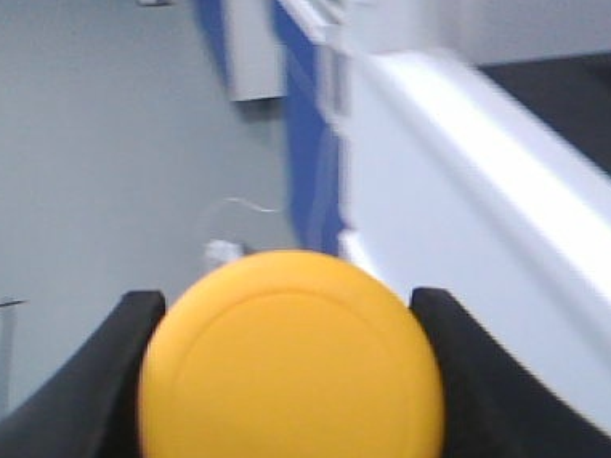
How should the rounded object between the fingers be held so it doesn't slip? Grip it evenly on opposite sides.
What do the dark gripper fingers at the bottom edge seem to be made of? Probably black plastic or rubber.
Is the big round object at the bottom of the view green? No, it's orange-yellow.
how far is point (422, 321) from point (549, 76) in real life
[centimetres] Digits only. 64.9
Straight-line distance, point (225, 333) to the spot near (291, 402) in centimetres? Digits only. 1.2
